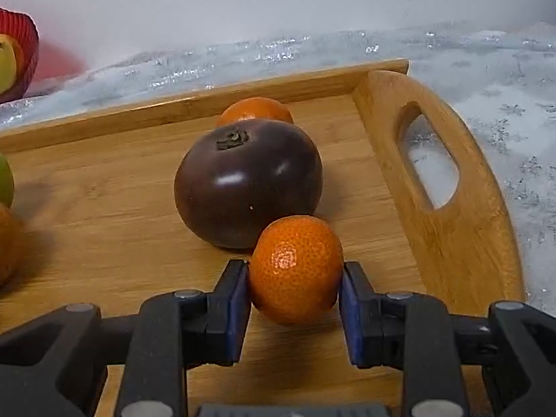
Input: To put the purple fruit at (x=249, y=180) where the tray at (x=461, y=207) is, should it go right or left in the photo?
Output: right
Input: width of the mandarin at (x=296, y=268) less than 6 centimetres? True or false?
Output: true
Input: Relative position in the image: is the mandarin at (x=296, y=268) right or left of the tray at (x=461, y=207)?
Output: left
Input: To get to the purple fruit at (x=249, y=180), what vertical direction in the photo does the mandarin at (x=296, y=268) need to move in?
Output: up
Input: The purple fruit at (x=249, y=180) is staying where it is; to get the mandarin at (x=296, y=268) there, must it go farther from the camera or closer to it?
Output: farther
